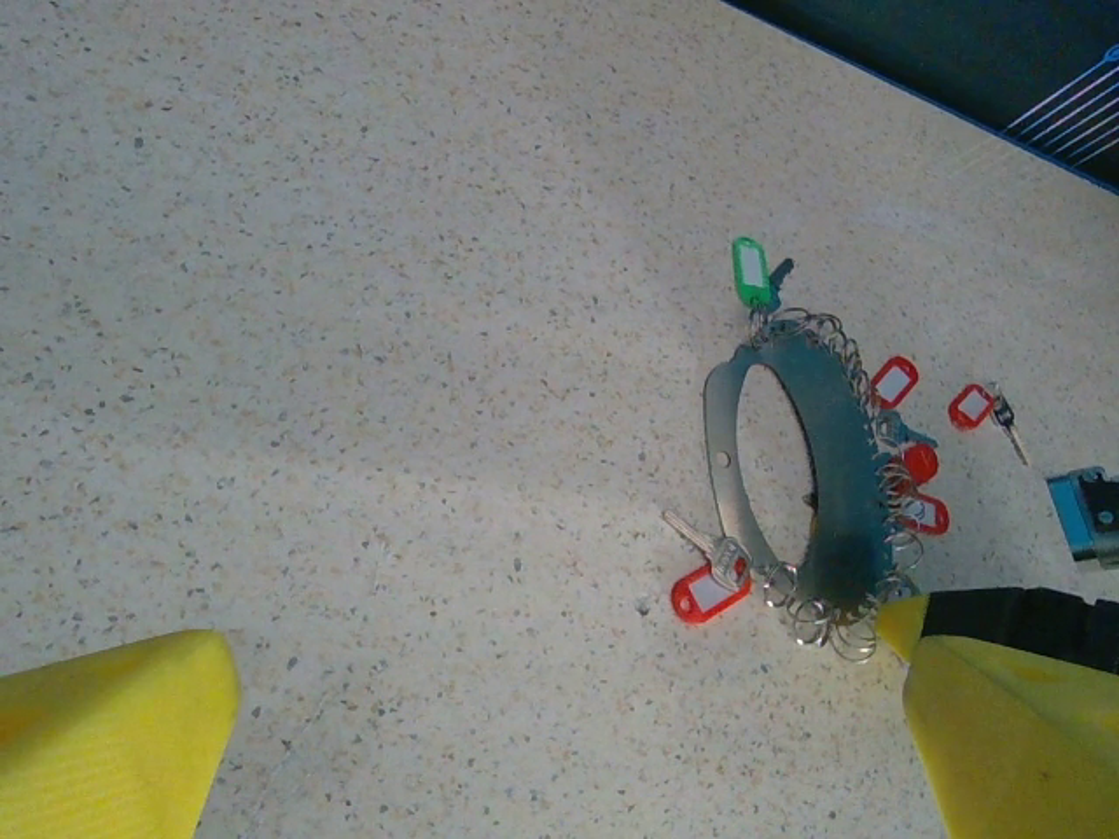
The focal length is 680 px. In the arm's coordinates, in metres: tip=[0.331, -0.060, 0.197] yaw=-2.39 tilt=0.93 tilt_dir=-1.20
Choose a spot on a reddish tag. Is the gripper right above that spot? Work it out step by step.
Reddish tag: at (896, 380)
Going straight down, the gripper lands at: (341, 673)
Error right in the image ≈ 0.323 m
Error up in the image ≈ 0.181 m
Image right, in the arm's axes = (cos(yaw), sin(yaw)) = (cos(-2.39), sin(-2.39)) = (-0.731, -0.683)
Image up, in the arm's axes = (-sin(yaw), cos(yaw)) = (0.683, -0.731)
Move = error right * image right + error up * image up = 0.323 * (-0.731, -0.683) + 0.181 * (0.683, -0.731) = (-0.112, -0.353) m
Target = tip + move = (0.331, -0.060) + (-0.112, -0.353) = (0.219, -0.413) m
Distance to move = sqrt((-0.112)^2 + (-0.353)^2) = 0.370 m
Lined up (within 0.02 m)? 0.370 >= 0.02, so no
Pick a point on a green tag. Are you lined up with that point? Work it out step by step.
Green tag: at (752, 275)
Going straight down, the gripper lands at: (341, 673)
Error right in the image ≈ 0.210 m
Error up in the image ≈ 0.226 m
Image right, in the arm's axes = (cos(yaw), sin(yaw)) = (cos(-2.39), sin(-2.39)) = (-0.731, -0.683)
Image up, in the arm's axes = (-sin(yaw), cos(yaw)) = (0.683, -0.731)
Move = error right * image right + error up * image up = 0.210 * (-0.731, -0.683) + 0.226 * (0.683, -0.731) = (0.001, -0.309) m
Target = tip + move = (0.331, -0.060) + (0.001, -0.309) = (0.332, -0.369) m
Distance to move = sqrt(0.001^2 + (-0.309)^2) = 0.309 m
Lined up (within 0.02 m)? 0.309 >= 0.02, so no
